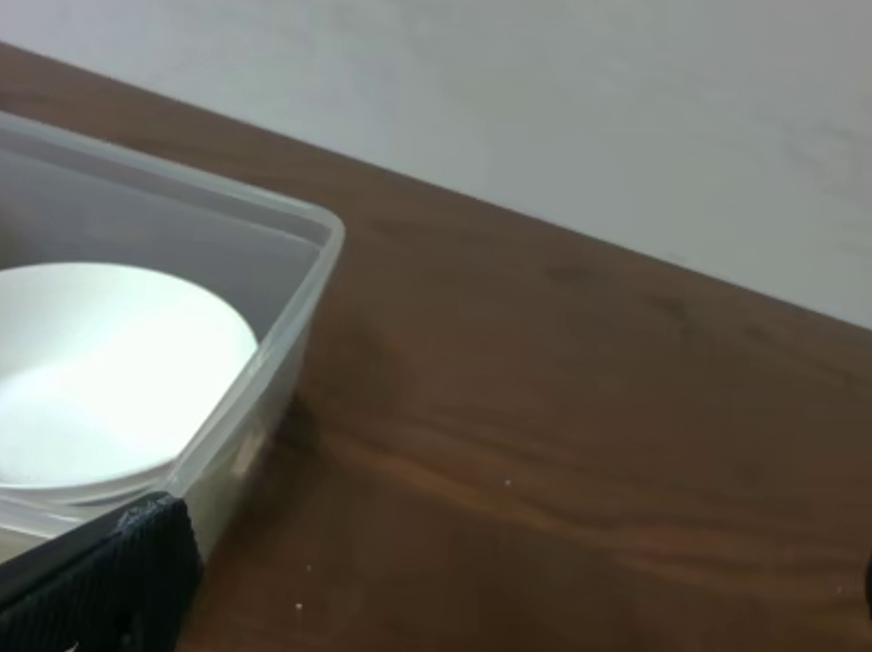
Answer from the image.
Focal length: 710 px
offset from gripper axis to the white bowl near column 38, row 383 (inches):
left 7.1; down 2.5
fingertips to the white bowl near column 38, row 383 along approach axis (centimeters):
14.9
